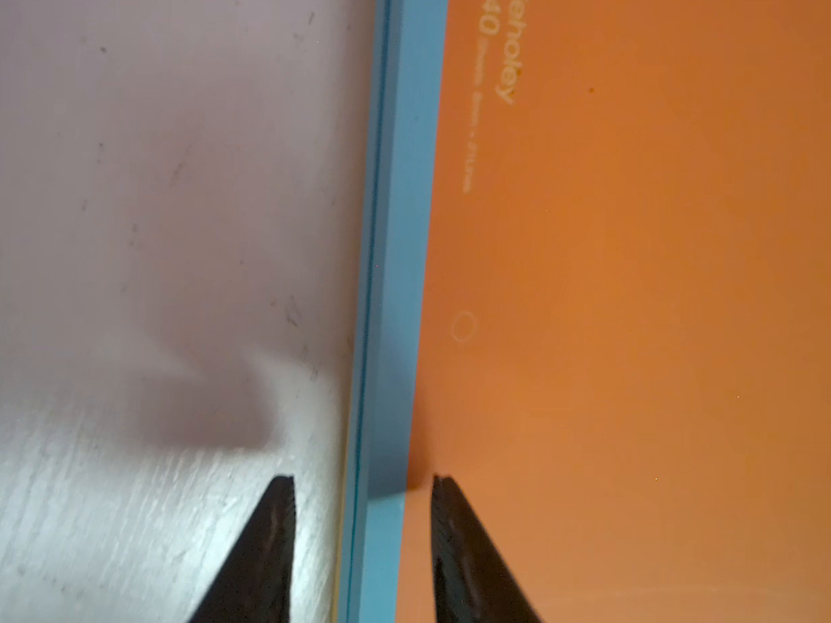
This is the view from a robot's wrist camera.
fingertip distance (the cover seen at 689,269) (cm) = 10
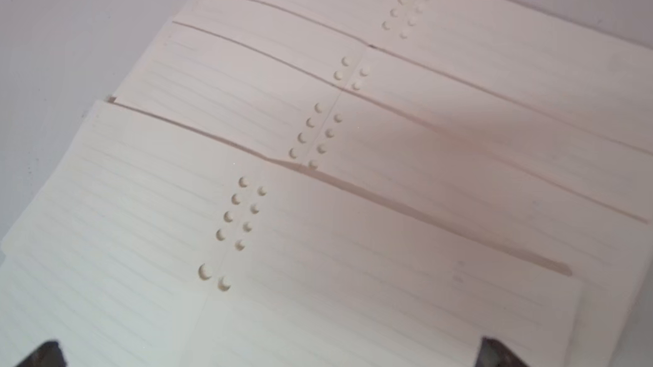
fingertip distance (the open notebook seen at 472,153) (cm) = 16
